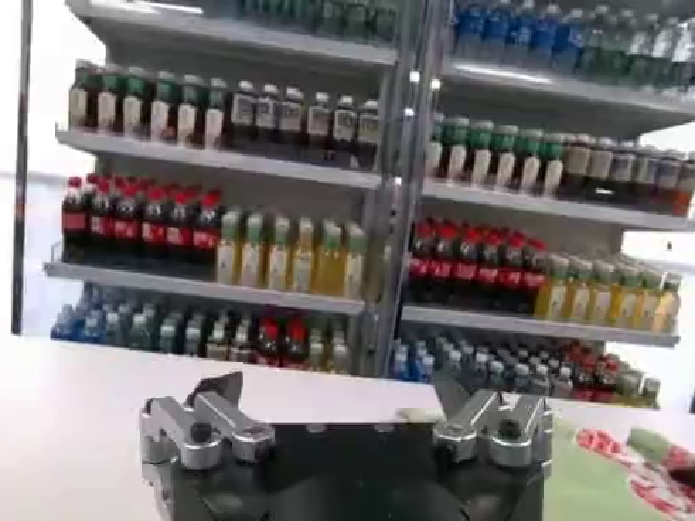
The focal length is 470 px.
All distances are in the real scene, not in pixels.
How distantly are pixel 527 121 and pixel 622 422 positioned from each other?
1251 mm

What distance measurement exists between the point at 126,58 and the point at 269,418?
1.458 m

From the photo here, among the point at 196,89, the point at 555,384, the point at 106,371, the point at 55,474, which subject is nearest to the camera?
the point at 55,474

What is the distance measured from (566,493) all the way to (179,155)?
1.141 metres

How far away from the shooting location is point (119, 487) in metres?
0.344

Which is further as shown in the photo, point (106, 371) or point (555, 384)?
point (555, 384)

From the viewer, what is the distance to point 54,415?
421mm

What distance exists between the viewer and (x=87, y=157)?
1611 mm

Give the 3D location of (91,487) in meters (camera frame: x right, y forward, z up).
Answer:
(-0.196, 0.338, -0.173)

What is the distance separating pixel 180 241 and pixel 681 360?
229.9 cm

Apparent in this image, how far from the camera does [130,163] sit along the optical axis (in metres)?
1.514

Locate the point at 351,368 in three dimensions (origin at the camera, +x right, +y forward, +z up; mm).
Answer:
(9, 1381, -320)

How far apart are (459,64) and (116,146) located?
38.23 inches

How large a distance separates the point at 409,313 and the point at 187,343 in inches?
25.21

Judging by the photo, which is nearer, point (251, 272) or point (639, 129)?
point (251, 272)

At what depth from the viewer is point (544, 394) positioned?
1450 millimetres

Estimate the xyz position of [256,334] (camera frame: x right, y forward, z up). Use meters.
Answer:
(-0.275, 1.389, -0.224)

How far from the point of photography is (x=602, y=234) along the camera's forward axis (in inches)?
71.14

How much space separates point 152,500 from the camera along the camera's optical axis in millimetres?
337

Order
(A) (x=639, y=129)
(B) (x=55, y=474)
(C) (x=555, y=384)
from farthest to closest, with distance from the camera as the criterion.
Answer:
(A) (x=639, y=129) → (C) (x=555, y=384) → (B) (x=55, y=474)

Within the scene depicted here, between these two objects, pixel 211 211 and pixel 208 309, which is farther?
pixel 208 309

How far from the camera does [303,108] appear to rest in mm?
1306

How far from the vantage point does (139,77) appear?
1232 mm
